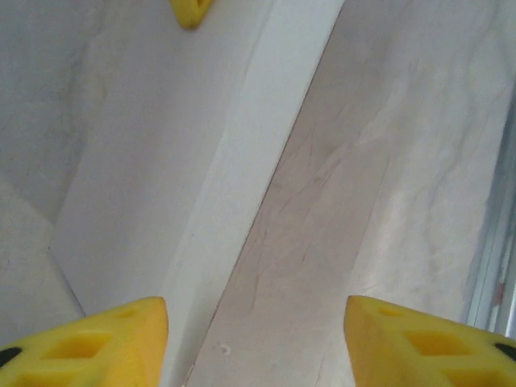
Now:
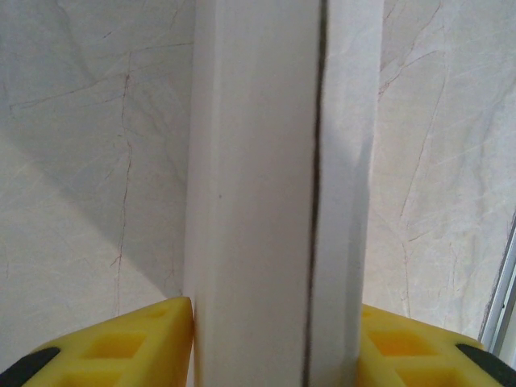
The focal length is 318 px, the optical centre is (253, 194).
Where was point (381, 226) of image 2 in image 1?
[334, 274]
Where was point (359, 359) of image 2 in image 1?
on the gripper
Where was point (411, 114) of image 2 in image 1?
[360, 184]
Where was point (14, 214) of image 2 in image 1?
[57, 239]
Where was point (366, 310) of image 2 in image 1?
on the gripper
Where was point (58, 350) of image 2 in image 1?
on the gripper
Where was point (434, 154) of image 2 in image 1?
[383, 217]
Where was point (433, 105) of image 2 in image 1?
[379, 178]
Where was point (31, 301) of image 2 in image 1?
[54, 303]
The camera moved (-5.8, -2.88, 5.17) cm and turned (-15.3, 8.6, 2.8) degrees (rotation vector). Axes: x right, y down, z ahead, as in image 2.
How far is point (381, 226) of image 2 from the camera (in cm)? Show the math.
Match in image 1: (334, 274)
Lens distortion: small
Corrected for the turn = (334, 274) rotated by (15.3, -8.6, -2.8) degrees = (284, 184)
Disparity in x = 284 - 381 = -97 px
Pixels from centre = 284 - 253 = 31 px
Depth = (focal length * move right - pixels from centre * move ahead) / disparity = (318 * (-5.8) - 31 * 5.17) / (-97) = (-1844.4 - 160.27) / (-97) = -2004.67 / (-97) = 20.7 cm
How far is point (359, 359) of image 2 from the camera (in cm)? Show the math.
Match in image 1: it moves with the camera, so can't triangulate
Depth by eye ≈ 6.0 cm
